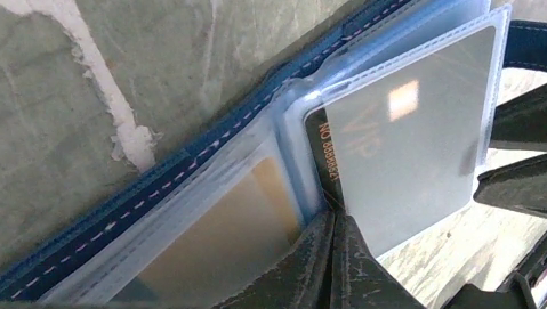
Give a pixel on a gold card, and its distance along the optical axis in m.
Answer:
(216, 244), 0.112 m

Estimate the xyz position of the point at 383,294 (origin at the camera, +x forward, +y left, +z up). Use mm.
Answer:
(82, -19, -24)

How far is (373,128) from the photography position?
124 millimetres

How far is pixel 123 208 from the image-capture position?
0.10 meters

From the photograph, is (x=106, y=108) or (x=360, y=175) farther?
(x=360, y=175)

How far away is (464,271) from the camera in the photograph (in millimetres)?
322

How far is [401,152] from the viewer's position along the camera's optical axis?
136 millimetres

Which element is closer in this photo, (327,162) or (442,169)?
(327,162)

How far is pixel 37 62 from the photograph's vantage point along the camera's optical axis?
0.08m

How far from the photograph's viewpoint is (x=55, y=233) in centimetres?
9.5

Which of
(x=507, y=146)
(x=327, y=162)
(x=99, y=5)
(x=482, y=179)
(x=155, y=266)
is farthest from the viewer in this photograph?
(x=507, y=146)

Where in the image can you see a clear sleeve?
(409, 146)

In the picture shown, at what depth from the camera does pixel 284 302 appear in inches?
3.20

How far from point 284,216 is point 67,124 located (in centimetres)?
5.7

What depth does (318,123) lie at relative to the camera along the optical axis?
4.46 inches

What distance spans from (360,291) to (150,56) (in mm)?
54

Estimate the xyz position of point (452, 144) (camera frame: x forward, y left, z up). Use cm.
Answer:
(14.6, -5.5, 0.3)

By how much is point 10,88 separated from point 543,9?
0.610 ft
